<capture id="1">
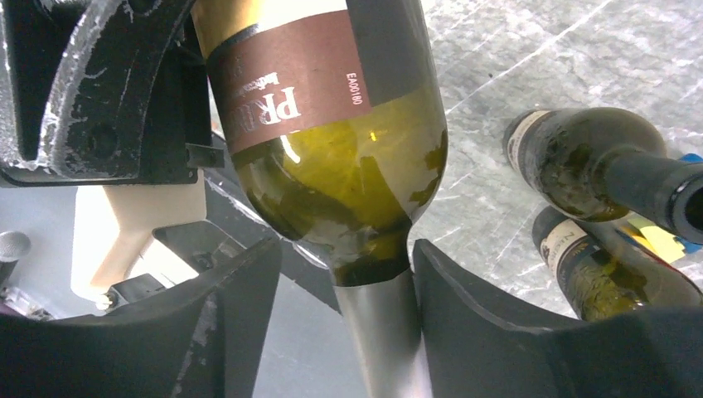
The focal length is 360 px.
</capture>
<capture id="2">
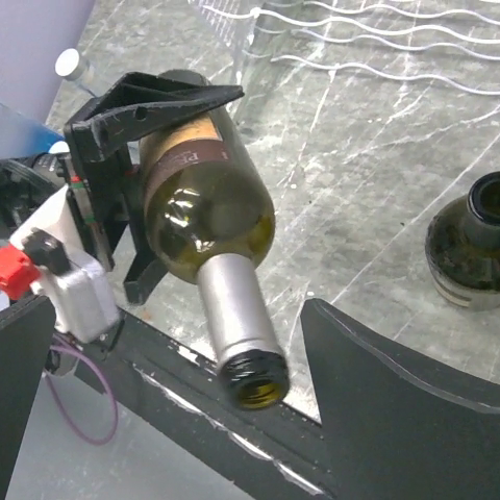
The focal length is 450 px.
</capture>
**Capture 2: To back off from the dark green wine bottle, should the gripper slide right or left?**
Left

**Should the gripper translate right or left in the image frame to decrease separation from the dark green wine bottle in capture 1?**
Right

